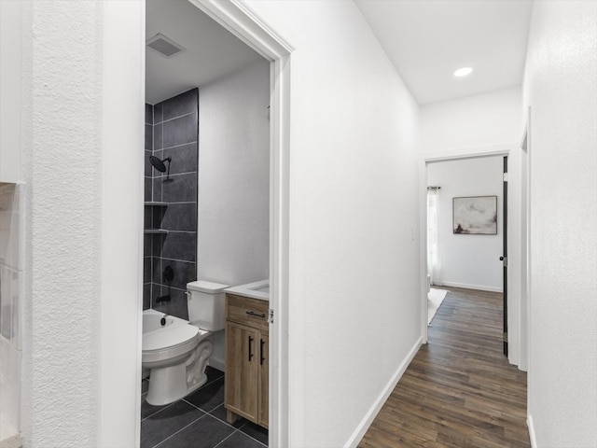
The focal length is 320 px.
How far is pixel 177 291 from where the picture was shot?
3025 mm

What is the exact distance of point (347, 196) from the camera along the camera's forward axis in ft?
5.90

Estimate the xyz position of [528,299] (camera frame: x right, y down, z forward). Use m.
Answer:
(1.65, 0.54, 2.27)

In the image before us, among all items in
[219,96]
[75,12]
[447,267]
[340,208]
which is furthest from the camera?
[447,267]

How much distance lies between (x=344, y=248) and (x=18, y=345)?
1407 millimetres

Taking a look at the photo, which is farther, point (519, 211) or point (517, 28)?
point (519, 211)

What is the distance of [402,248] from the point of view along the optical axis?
2846 mm

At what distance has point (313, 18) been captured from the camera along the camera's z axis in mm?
1465

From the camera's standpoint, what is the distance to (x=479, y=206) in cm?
609

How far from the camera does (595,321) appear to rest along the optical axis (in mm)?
750

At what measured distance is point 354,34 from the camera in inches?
74.9

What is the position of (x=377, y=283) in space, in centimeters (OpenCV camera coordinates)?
(56, 42, 224)

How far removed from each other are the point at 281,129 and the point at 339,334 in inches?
43.1

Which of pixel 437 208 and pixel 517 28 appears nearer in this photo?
pixel 517 28

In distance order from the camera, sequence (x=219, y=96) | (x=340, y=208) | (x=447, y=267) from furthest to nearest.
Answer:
1. (x=447, y=267)
2. (x=219, y=96)
3. (x=340, y=208)

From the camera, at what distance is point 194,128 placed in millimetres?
2959

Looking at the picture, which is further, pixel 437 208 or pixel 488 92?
pixel 437 208

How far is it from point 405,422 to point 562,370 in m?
1.31

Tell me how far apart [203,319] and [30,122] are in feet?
7.26

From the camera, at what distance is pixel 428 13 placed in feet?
6.60

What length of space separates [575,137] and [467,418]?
6.57 feet

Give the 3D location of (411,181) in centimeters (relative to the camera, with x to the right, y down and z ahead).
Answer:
(115, -43, 319)

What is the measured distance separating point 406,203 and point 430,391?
1.59m
